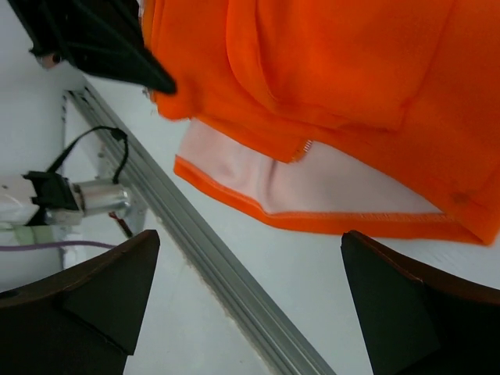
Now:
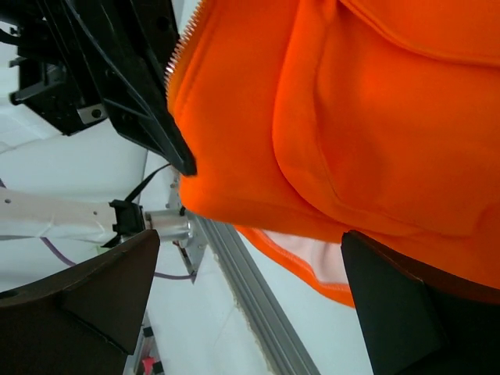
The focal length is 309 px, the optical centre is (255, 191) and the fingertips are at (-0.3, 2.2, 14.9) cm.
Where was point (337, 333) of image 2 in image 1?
[288, 260]
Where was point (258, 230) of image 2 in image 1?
[201, 174]
